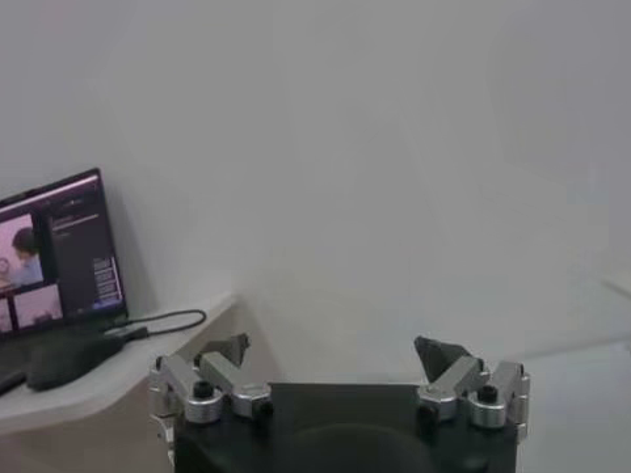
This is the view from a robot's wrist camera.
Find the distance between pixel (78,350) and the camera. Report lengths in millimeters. about 466 millimeters
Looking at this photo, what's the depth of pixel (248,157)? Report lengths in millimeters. about 690 millimeters
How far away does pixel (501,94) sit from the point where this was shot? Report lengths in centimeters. about 61 centimeters
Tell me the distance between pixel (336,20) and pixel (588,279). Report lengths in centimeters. about 52 centimeters
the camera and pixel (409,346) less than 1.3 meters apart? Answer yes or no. yes
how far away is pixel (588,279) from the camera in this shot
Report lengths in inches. about 24 inches
